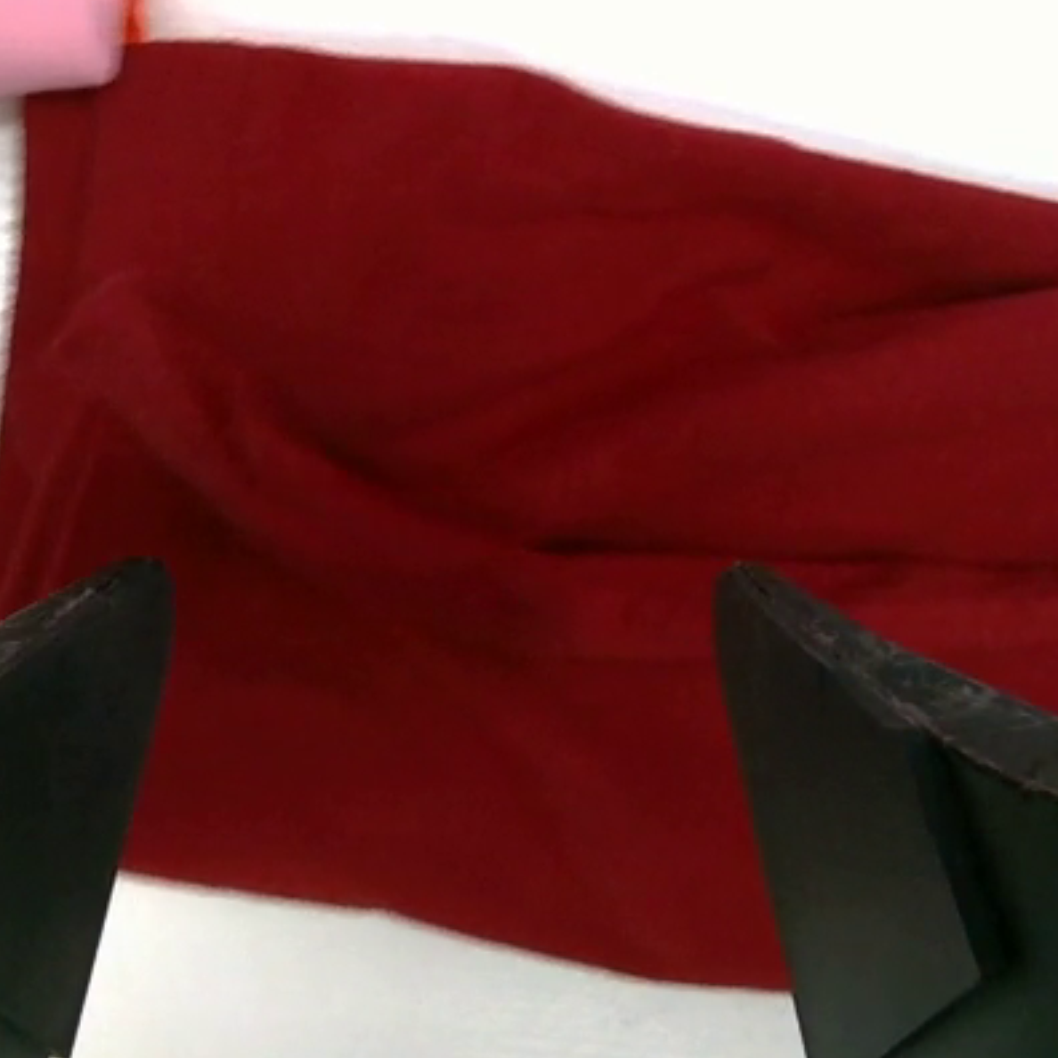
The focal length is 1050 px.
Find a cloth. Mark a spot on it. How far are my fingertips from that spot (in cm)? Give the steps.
Where the fingertips would meet: pixel (441, 578), depth ≈ 14.9 cm
Cloth: pixel (450, 362), depth ≈ 19.8 cm
Ahead = object depth - fingertip depth = 19.8 - 14.9 = 4.9 cm
Right of the fingertips ≈ 0.0 cm
Down from the fingertips ≈ -3.5 cm
Total distance = √(ahead² + right² + down²) = √(4.9² + 0.0² + (-3.5)²) = 6.0 cm
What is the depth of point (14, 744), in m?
0.10
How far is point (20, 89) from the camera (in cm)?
17.1
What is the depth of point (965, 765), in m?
0.07
